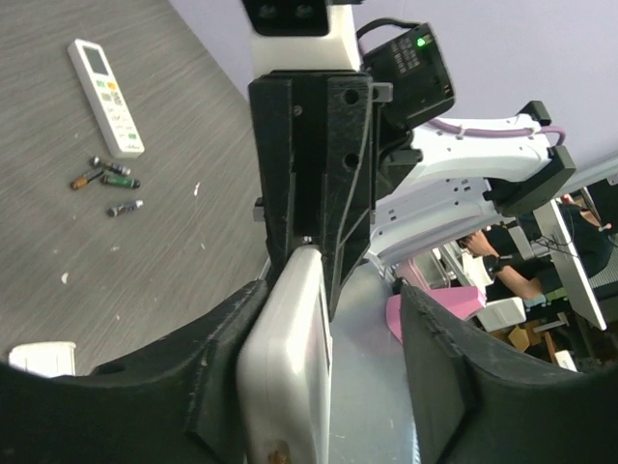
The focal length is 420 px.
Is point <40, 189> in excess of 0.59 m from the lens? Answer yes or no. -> no
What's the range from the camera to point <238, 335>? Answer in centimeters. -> 10.2 cm
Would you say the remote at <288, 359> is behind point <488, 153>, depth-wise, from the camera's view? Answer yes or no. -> no
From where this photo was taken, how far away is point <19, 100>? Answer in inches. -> 17.8 in
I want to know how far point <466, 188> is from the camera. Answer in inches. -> 20.7 in
